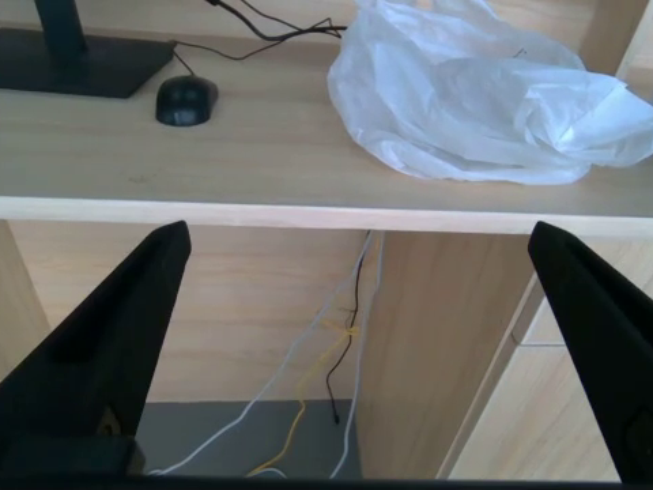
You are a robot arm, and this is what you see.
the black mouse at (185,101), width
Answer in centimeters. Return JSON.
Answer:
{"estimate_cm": 5.3}
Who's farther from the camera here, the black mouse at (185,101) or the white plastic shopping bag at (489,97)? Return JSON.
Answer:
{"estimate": "black mouse"}
